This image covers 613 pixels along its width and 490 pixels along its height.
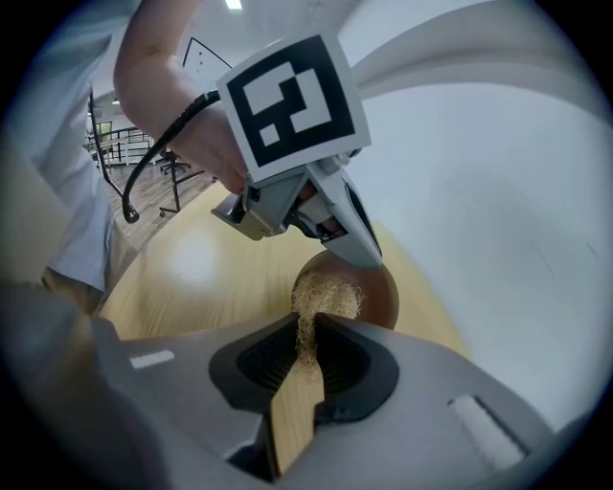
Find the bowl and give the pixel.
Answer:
(380,295)

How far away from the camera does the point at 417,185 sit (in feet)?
1.208

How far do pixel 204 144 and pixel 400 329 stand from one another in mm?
347

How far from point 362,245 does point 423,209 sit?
375 millimetres

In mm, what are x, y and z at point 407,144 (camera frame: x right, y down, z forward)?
(354, -348, 394)

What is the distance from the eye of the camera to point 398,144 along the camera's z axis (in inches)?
17.05

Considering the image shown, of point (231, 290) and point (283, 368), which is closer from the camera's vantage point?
point (283, 368)

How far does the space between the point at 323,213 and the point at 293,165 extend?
0.152 ft

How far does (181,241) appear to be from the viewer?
18.7cm

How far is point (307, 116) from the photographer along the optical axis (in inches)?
2.54

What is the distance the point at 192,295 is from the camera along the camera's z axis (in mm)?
139

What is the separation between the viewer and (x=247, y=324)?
0.062 meters

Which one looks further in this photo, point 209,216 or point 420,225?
point 420,225

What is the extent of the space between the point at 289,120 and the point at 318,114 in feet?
0.054

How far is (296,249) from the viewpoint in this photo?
0.258 metres

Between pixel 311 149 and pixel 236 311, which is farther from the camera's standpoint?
pixel 236 311

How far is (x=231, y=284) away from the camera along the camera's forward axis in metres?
0.169

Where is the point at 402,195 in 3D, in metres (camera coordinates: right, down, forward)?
(0.320, -0.156, 0.423)
